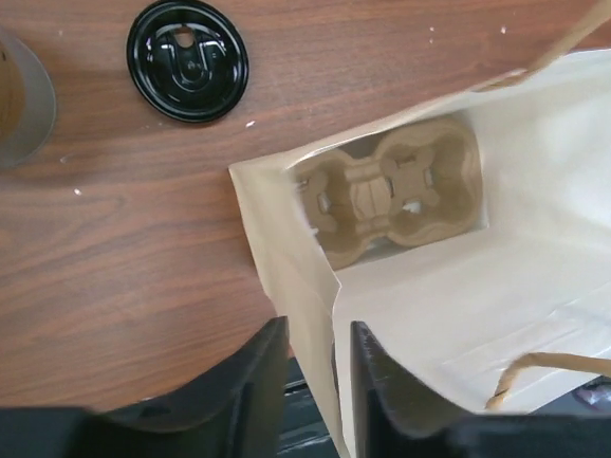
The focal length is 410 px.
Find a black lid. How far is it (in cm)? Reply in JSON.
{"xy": [193, 78], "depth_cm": 33.1}
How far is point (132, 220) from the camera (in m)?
0.347
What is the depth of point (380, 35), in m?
0.380
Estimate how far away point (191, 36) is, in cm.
32.3
